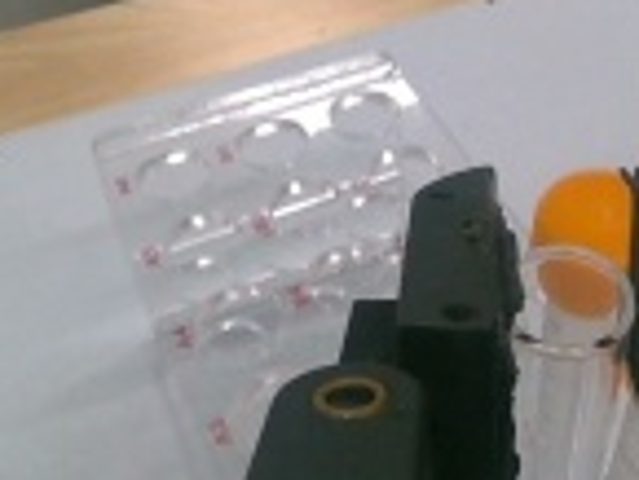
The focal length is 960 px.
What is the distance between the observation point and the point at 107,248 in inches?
12.44

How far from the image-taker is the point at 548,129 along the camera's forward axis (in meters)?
0.33

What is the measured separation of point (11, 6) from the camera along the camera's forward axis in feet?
5.67

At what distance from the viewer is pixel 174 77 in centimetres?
41.0

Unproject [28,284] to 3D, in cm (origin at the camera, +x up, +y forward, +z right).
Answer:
(-1.3, 30.9, -8.7)

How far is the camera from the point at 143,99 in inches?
14.47

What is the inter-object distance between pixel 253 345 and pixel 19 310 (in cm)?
13.1

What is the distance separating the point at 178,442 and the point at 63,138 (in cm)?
14.0

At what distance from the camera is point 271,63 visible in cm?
37.6

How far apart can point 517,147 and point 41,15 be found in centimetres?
150.7

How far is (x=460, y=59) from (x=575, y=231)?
0.26 meters

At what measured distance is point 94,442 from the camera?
0.27 metres

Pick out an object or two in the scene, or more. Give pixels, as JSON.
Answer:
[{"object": "orange-capped tube", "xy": [570, 372]}, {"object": "clear rack", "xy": [262, 240]}]

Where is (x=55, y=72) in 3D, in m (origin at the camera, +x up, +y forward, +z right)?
(0.070, 0.419, -0.108)

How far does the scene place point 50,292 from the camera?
30.5 centimetres
